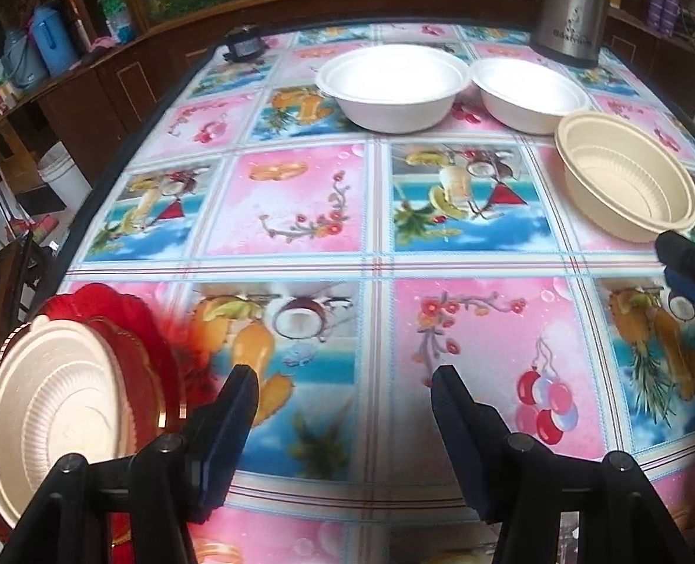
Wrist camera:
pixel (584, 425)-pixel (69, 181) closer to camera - Pixel (584, 425)
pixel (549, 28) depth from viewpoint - 0.390 m
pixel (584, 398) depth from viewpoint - 0.170 m
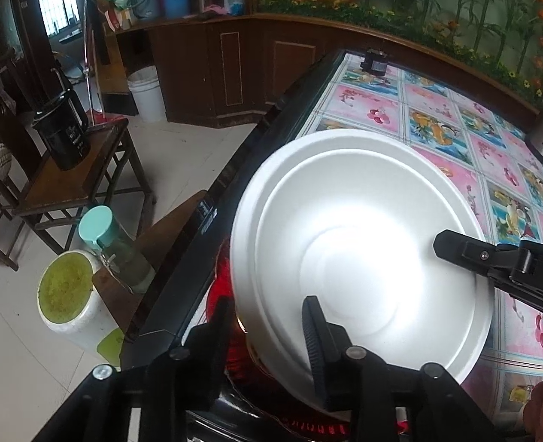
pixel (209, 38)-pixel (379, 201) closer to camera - Pixel (379, 201)
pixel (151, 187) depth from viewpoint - 1.300 m
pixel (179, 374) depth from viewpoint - 0.065 m
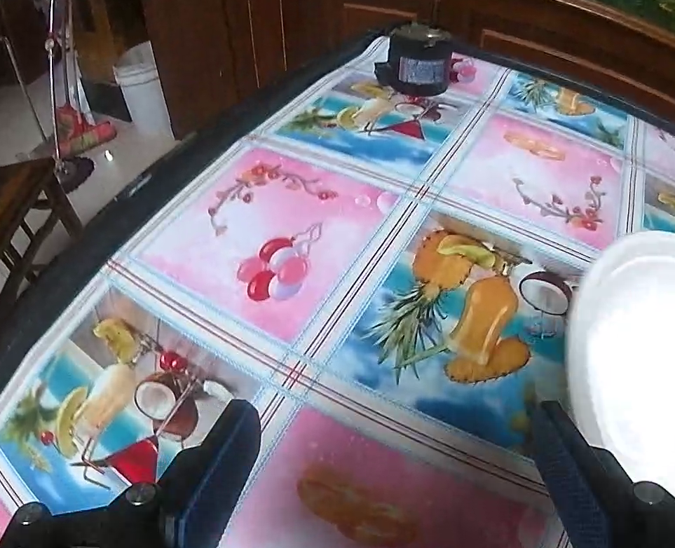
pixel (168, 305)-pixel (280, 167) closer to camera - Pixel (168, 305)
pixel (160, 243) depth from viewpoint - 0.262 m
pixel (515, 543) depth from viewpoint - 0.145 m
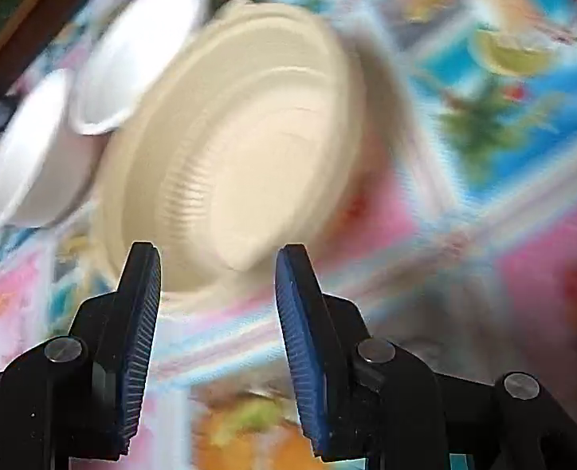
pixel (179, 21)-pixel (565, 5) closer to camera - Pixel (565, 5)
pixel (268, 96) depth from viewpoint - 0.246 m
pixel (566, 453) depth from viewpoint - 0.060 m
